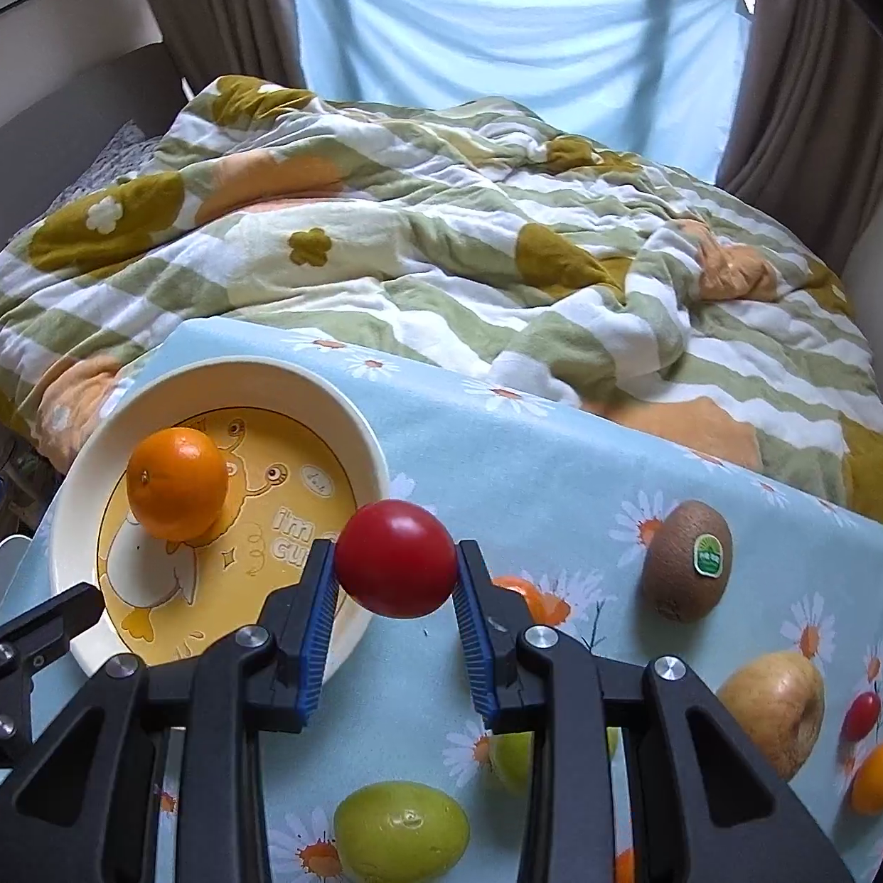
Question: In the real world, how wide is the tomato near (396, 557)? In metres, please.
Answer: Approx. 0.031 m.

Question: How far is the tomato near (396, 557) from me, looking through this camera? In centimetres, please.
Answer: Approx. 10.1 cm.

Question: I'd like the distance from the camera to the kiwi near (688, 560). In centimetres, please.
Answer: Approx. 16.4 cm.

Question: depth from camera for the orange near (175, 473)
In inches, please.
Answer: Approx. 7.5 in.

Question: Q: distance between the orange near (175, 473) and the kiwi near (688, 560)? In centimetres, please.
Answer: Approx. 24.5 cm.

